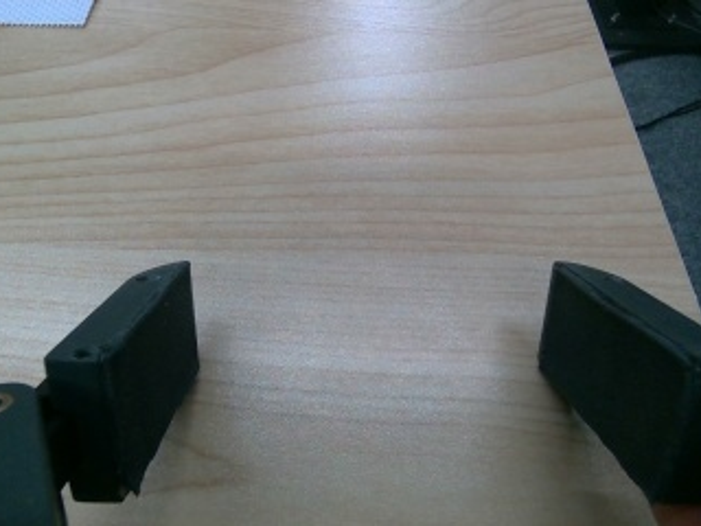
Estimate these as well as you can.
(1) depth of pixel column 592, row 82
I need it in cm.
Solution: 14.9 cm
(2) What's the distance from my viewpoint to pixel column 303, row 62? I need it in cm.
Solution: 14.9 cm
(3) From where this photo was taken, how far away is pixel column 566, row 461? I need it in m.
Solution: 0.095 m
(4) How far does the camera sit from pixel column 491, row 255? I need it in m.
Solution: 0.117 m
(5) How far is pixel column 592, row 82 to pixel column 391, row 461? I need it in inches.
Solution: 5.0 in
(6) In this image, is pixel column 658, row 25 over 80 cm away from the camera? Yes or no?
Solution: Yes
